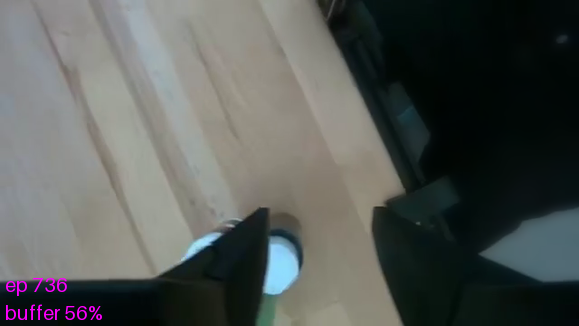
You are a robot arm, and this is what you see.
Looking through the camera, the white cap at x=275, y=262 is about 6.1 inches away.
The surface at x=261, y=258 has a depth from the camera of 3.5 inches.
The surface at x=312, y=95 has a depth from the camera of 10.1 inches.
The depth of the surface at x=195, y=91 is 10.2 inches.
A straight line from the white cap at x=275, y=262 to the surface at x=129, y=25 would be 9.7 inches long.
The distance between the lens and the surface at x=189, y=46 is 10.2 inches.
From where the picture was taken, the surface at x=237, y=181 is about 10.1 inches away.
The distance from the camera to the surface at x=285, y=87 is 10.1 inches.
